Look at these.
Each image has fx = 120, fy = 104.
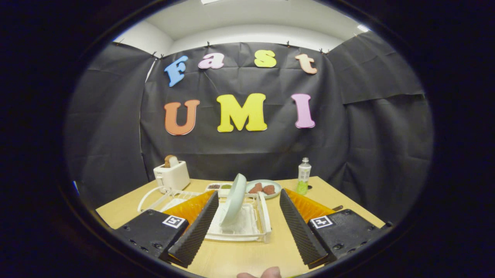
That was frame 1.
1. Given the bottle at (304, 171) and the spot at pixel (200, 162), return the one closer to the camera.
the bottle at (304, 171)
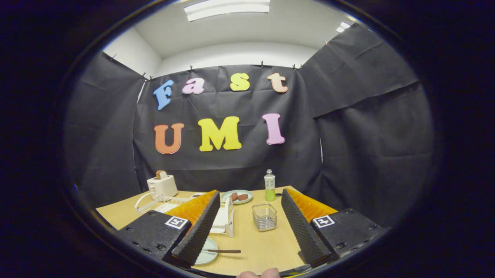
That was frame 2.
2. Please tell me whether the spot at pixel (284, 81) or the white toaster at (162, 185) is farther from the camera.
the spot at pixel (284, 81)
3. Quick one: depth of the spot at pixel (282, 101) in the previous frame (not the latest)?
80.8 centimetres
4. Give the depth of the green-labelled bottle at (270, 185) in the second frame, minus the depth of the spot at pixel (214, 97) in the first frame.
-15.1 centimetres
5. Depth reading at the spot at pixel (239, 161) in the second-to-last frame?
80.3 centimetres
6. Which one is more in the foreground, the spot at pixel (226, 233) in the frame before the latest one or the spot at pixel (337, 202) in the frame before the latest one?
the spot at pixel (226, 233) in the frame before the latest one
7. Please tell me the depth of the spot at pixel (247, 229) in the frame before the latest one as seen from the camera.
27.9 centimetres
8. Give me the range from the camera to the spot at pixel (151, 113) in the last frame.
87.2 centimetres
